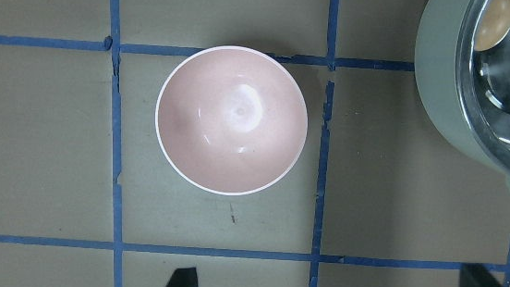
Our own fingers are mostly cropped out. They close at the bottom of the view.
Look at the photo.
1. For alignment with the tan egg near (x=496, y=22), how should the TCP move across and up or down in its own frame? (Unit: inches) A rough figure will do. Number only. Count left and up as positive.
(-7, 5)
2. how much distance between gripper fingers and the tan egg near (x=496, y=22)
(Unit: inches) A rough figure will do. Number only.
13
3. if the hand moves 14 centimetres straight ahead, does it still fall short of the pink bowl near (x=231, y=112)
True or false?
true
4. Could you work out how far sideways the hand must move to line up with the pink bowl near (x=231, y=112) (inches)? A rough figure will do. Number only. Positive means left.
3
